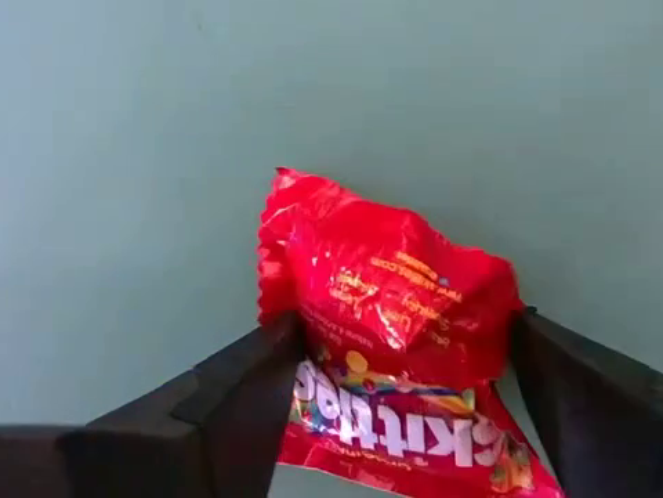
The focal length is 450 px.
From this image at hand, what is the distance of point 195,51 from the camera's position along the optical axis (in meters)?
0.103

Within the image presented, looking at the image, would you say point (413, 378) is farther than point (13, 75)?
No

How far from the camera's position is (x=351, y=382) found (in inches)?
3.61

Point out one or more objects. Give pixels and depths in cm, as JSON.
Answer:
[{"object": "red candy", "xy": [390, 299], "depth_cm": 8.3}, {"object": "red wrapper", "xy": [314, 345], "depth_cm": 9.4}]

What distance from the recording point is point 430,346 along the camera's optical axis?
84 mm

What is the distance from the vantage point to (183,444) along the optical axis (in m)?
0.055

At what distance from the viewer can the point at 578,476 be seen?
0.249ft

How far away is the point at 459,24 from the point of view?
95 mm

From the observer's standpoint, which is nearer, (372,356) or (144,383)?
(372,356)

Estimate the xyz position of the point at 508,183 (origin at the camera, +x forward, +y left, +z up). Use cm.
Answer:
(9.7, -4.0, 1.5)

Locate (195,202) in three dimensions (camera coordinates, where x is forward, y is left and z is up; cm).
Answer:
(10.7, 3.1, 1.1)

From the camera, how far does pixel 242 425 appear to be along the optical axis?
0.238ft

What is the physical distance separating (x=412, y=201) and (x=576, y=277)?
0.134ft

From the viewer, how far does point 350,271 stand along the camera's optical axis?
86 mm

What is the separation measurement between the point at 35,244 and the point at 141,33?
0.056 m

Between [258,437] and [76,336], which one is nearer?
[258,437]

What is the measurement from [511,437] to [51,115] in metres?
0.127

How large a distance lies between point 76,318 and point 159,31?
0.232ft
